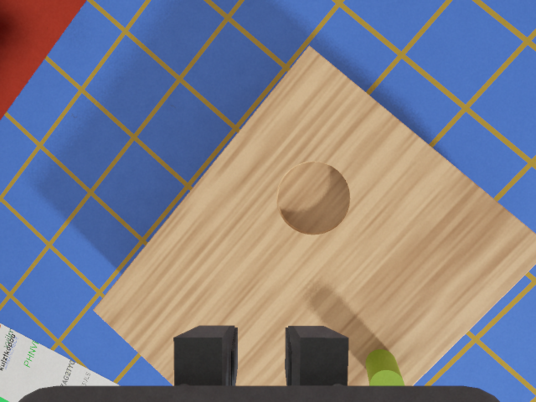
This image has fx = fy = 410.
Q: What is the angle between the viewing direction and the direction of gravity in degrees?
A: 9
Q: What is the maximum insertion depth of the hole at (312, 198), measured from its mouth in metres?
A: 0.007
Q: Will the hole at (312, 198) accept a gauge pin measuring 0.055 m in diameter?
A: no
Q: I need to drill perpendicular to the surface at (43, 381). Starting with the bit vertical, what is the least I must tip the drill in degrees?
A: 0
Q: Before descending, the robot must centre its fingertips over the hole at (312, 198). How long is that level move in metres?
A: 0.051
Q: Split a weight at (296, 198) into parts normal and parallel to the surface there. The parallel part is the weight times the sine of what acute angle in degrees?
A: 0
